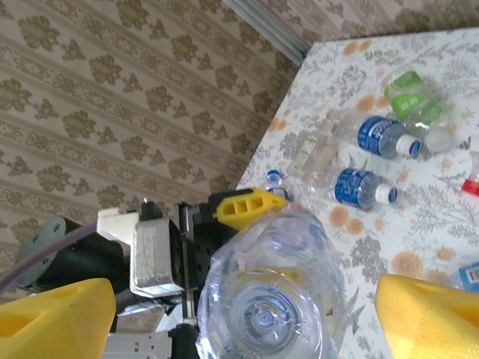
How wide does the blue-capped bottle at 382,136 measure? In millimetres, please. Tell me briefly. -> Something like 62 mm.
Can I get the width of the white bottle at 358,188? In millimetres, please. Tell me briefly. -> Maybe 60 mm.
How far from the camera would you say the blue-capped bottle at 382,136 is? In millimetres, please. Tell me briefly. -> Looks like 466 mm.
